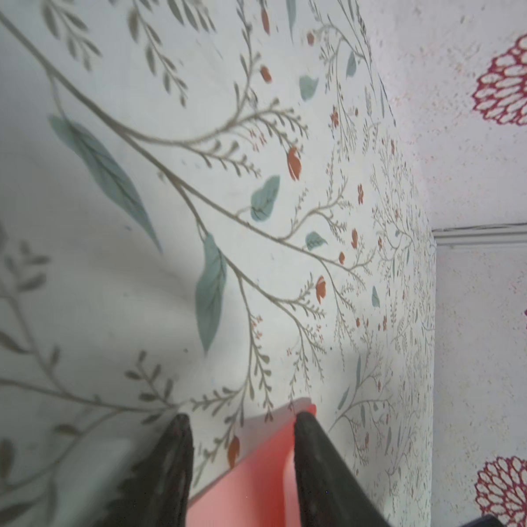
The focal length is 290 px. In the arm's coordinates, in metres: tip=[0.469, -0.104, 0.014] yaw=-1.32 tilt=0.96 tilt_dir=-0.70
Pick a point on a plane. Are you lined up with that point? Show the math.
Plane: at (246, 479)
Going straight down, the gripper lands at: (203, 413)
Offset right in the picture ≈ 0.025 m
Offset up in the picture ≈ -0.035 m
Picture right, in the arm's axes = (cos(yaw), sin(yaw)) = (cos(-1.32), sin(-1.32)) = (0.248, -0.969)
Picture up, in the arm's axes = (-sin(yaw), cos(yaw)) = (0.969, 0.248)
Move = offset right · picture right + offset up · picture up = 0.025 · (0.248, -0.969) + (-0.035) · (0.969, 0.248) = (-0.028, -0.033) m
Goal = tip + move = (0.469, -0.104) + (-0.028, -0.033) = (0.441, -0.137) m
Distance to move = √((-0.028)² + (-0.033)²) = 0.043 m
Lined up (within 0.02 m)? 0.043 ≥ 0.02, so no
